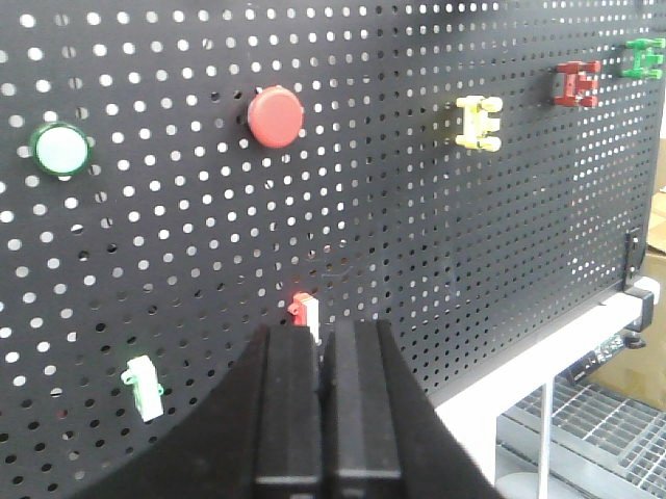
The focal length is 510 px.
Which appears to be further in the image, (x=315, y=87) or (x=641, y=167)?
(x=641, y=167)

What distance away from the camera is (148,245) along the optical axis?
0.317 metres

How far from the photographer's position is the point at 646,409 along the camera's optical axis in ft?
4.608

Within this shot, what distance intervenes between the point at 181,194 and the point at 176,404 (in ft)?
0.481

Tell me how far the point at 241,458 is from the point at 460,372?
0.528 meters

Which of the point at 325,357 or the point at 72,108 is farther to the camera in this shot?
the point at 72,108

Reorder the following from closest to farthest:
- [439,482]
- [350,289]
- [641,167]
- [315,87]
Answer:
[439,482] < [315,87] < [350,289] < [641,167]

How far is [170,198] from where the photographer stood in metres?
0.318

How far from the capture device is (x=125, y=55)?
0.937 ft

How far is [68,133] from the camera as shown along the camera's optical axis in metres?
0.266

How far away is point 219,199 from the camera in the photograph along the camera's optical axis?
33.7cm

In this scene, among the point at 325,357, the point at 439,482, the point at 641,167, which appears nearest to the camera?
the point at 439,482

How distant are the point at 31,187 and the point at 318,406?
24.9 centimetres

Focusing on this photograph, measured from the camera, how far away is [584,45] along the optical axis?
0.552 m

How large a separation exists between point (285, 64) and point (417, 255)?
21.5 centimetres

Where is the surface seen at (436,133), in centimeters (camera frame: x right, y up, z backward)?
(9.9, 8.2, -44.6)

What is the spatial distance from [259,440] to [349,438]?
1.3 cm

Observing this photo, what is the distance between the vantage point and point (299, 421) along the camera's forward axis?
0.258ft

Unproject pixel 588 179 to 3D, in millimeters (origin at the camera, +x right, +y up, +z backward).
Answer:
(320, 59, -622)

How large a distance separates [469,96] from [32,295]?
0.361 metres

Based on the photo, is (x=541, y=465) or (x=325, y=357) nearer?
(x=325, y=357)

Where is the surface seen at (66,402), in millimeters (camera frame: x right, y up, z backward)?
(-154, -105, -311)

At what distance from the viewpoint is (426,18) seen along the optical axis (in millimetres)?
409
